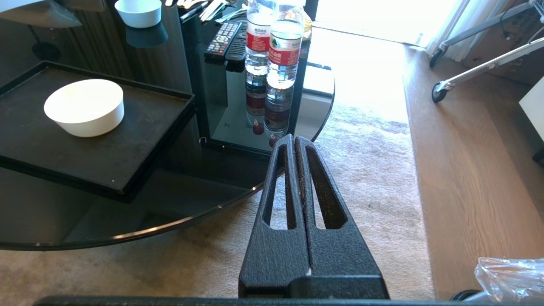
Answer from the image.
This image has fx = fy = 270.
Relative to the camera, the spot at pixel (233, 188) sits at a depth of 434 mm.
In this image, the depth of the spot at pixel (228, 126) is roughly 531 mm.
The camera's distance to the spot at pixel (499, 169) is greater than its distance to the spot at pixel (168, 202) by 726 mm.
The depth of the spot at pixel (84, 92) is 510 mm.
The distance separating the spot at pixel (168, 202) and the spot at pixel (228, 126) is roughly 188 mm.
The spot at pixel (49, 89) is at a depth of 554 mm.
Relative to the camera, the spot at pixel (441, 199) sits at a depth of 1007 mm.
